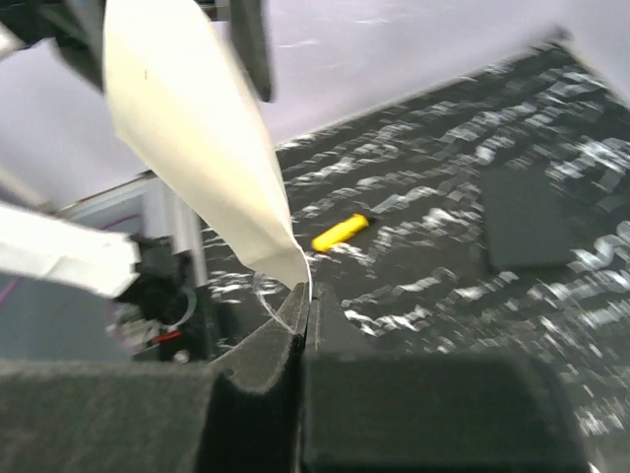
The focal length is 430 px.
**Which sits further from the lens, the spot at 242,448 or the spot at 189,246?
[1] the spot at 242,448 [2] the spot at 189,246**
[2]

**The spot at 259,92 — depth?
[1] 22 cm [2] 42 cm**
[1]

**the spot at 604,203 vs the spot at 287,343, which is further away
[1] the spot at 604,203 [2] the spot at 287,343**
[1]

**What is the true 3D distance from the spot at 242,448 to the spot at 540,158?
[1] 147 cm [2] 101 cm [3] 69 cm [4] 214 cm**
[3]

